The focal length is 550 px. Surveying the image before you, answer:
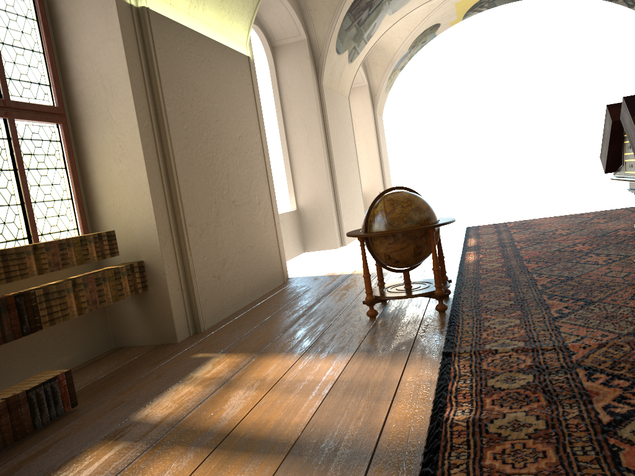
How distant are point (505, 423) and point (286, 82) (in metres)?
11.9

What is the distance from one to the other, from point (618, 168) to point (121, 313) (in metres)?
5.97

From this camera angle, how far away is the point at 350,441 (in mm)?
3336

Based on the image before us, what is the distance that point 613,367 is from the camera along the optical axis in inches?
149

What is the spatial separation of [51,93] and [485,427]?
18.9 ft

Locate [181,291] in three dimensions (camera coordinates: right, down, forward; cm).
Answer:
(-167, 52, 673)

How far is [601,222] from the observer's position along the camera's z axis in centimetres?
1130

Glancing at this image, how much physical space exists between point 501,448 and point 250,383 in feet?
7.63

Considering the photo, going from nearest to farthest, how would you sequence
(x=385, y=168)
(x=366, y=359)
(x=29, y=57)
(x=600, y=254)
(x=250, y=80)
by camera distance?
(x=366, y=359) < (x=29, y=57) < (x=600, y=254) < (x=250, y=80) < (x=385, y=168)

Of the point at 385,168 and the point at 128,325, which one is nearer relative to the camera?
the point at 128,325

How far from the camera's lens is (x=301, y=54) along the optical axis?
44.5ft

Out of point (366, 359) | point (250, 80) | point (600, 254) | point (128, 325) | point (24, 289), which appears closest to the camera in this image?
point (366, 359)

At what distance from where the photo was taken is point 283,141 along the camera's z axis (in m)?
13.9

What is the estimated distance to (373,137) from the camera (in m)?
21.2

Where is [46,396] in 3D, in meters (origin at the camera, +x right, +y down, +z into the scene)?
(-2.15, 1.17, 4.37)

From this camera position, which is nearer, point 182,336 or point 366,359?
point 366,359

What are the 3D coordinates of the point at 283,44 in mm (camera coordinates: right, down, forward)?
(-855, -5085, 13653)

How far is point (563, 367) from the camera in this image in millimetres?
3925

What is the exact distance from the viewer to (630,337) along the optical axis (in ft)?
14.2

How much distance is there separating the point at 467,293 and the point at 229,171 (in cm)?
388

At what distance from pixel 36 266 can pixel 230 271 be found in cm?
320

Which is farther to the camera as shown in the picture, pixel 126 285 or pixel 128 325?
pixel 128 325

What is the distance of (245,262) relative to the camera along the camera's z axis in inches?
331
